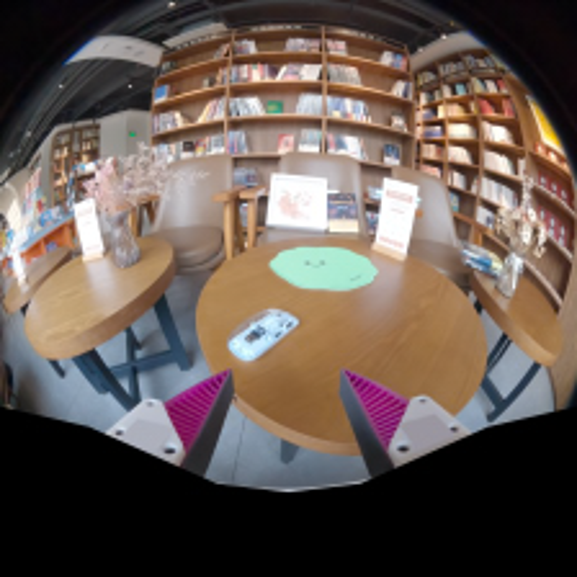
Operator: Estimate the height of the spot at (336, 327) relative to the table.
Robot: 0.0in
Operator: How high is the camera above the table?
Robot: 9.5in
